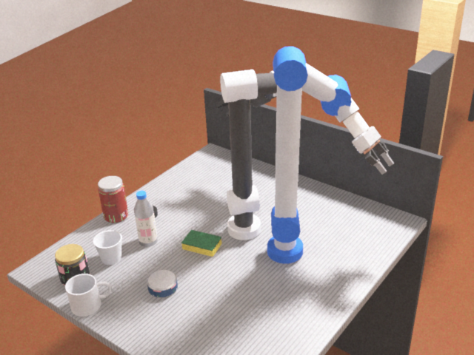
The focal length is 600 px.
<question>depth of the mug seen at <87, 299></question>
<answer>160 cm</answer>
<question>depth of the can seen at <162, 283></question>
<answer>167 cm</answer>
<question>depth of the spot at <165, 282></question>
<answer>168 cm</answer>
